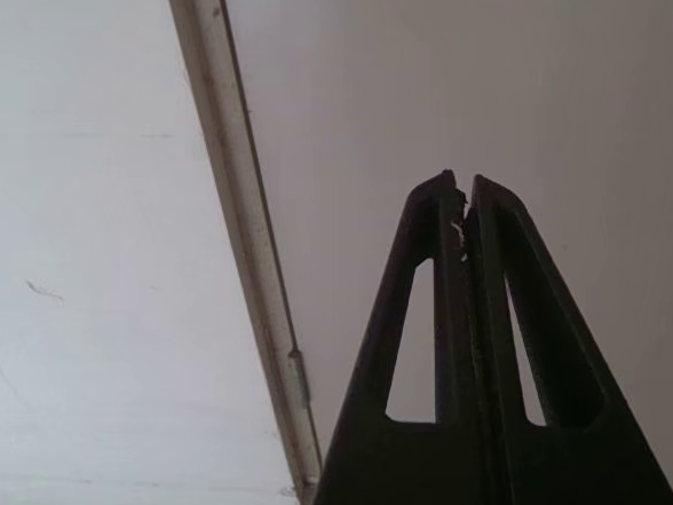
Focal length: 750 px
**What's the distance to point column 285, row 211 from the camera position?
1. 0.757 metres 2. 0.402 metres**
1

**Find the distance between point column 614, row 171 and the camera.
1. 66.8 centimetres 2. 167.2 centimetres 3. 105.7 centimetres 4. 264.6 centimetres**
1

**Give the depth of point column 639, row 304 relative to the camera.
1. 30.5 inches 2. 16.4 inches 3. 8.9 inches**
1

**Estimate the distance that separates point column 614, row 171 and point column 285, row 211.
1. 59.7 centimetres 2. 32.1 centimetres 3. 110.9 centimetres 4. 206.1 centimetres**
2

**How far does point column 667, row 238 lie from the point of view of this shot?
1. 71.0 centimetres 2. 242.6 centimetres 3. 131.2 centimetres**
1

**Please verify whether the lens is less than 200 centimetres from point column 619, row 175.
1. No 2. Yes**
2

